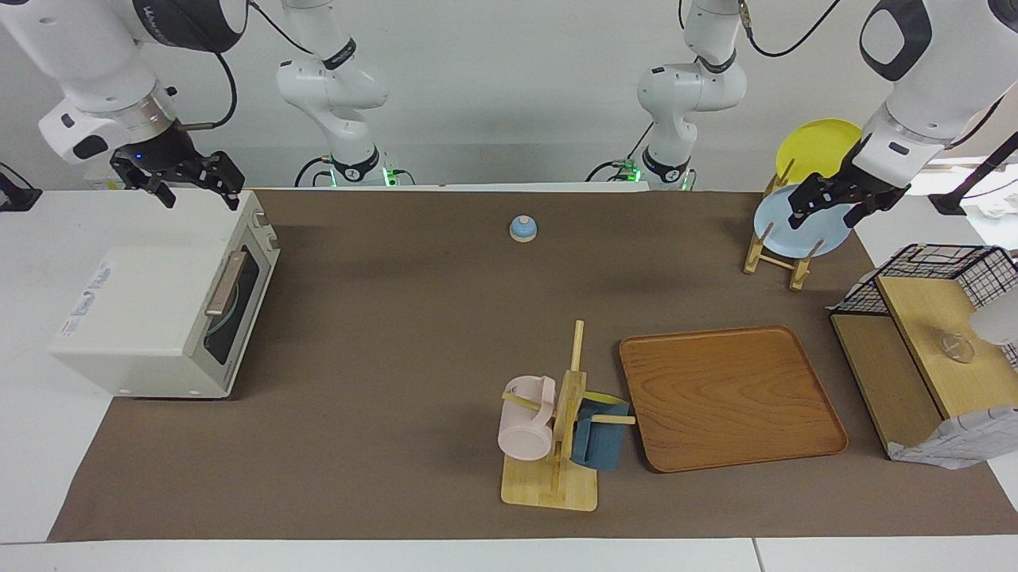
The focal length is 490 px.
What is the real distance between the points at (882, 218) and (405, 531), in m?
1.316
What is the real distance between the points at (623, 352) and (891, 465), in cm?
49.5
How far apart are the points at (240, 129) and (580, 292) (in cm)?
145.0
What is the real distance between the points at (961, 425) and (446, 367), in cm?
83.8
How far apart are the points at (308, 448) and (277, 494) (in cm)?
8.3
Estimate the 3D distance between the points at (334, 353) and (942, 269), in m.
1.162
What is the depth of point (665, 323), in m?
1.025
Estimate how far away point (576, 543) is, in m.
0.782
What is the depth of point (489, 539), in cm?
78.1
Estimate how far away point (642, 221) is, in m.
1.198
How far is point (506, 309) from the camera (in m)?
1.044
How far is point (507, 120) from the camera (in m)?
1.796
